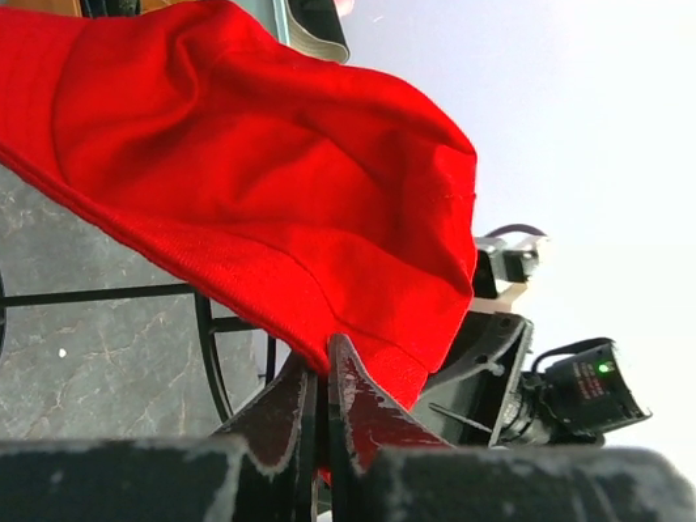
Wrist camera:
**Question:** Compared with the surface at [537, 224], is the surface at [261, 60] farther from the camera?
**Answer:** no

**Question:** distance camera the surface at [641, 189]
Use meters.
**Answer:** ~0.814 m

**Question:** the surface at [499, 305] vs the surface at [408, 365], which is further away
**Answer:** the surface at [499, 305]

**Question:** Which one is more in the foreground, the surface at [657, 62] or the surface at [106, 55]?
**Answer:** the surface at [106, 55]

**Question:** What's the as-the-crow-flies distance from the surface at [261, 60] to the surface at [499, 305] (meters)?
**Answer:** ~0.249 m

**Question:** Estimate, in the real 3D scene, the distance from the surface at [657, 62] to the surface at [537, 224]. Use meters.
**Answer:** ~0.303 m

